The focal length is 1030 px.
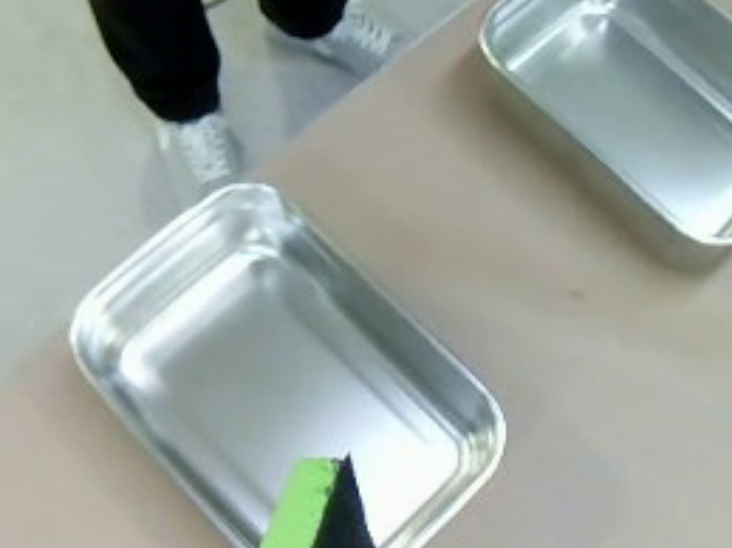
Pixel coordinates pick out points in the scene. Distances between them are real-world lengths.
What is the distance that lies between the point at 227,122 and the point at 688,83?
3.386 feet

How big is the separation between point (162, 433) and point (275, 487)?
0.195 feet

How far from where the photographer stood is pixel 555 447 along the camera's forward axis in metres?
0.502

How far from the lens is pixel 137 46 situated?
1331mm

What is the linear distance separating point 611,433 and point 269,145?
1.117 meters

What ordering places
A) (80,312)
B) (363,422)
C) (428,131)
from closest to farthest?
(80,312) → (363,422) → (428,131)

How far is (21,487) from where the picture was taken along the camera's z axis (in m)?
0.482

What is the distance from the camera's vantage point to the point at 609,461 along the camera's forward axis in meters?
0.499

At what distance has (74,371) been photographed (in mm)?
504

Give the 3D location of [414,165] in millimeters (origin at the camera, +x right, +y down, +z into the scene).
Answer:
(26, -59, 558)

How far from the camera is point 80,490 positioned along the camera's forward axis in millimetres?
483

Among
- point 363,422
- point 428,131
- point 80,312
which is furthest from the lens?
point 428,131

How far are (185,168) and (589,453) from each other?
3.622 feet

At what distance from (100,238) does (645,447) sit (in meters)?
1.172

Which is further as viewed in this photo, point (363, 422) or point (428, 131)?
point (428, 131)

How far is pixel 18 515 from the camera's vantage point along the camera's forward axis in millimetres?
477

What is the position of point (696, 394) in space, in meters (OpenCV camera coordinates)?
(0.170, 0.064, 0.512)

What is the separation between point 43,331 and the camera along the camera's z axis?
1477mm

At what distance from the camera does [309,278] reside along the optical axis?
505 millimetres

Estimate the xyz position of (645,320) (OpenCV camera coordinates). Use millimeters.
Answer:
(147, 26, 527)

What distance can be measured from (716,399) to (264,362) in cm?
23.3

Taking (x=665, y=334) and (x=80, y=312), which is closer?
(x=80, y=312)

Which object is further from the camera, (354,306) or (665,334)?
(665,334)
